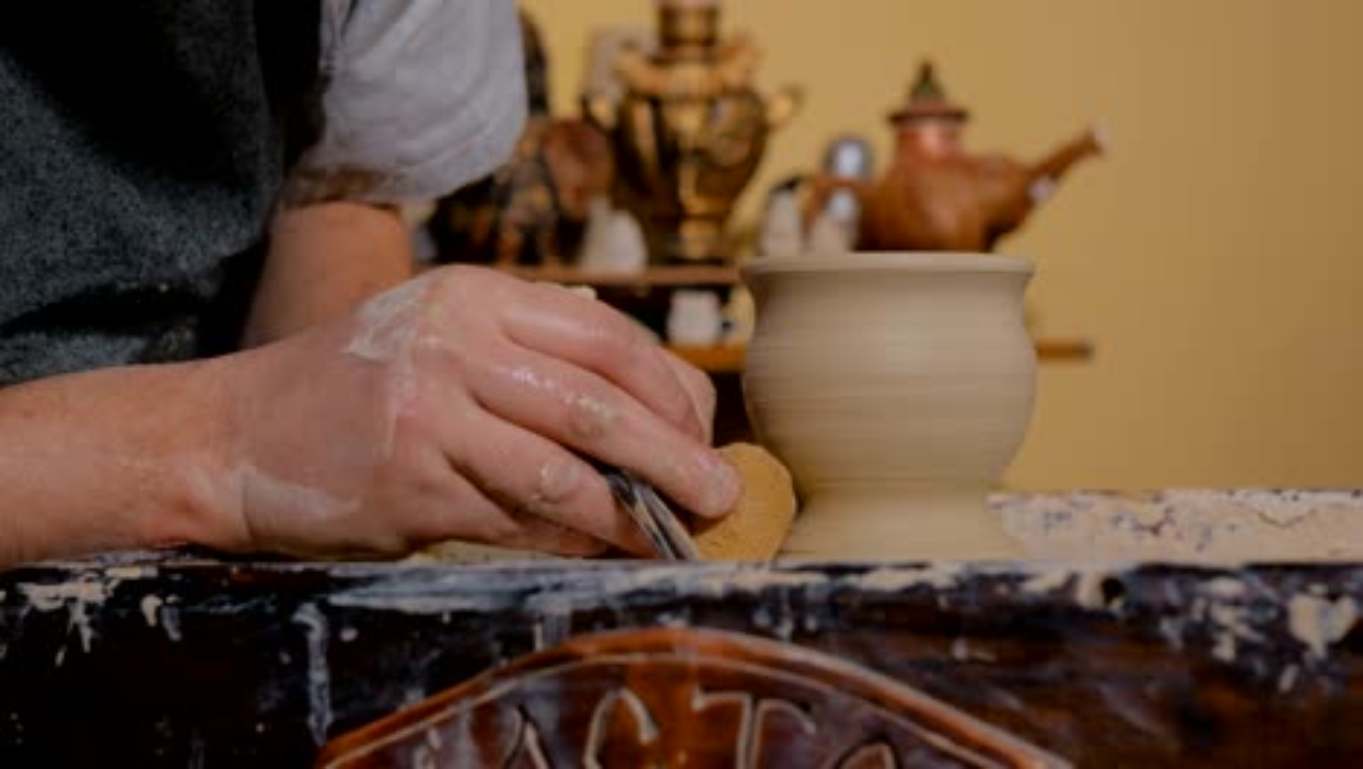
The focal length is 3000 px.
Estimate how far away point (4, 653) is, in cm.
98.9
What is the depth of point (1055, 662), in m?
0.929
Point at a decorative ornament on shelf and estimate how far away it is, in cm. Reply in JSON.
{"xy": [947, 182], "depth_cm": 290.0}
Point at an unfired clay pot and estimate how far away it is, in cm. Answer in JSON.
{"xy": [892, 397], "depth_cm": 117.0}
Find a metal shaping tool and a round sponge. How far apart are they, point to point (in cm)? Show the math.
Metal shaping tool: at (650, 517), depth ≈ 109.1 cm
Round sponge: at (749, 511), depth ≈ 116.4 cm
Gap across the image ≈ 3.8 cm
Depth gap = 116.4 - 109.1 = 7.3 cm
Total distance = √(gap across the image² + depth gap²) = √(3.8² + 7.3²) = 8.2 cm
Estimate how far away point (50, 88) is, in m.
1.313
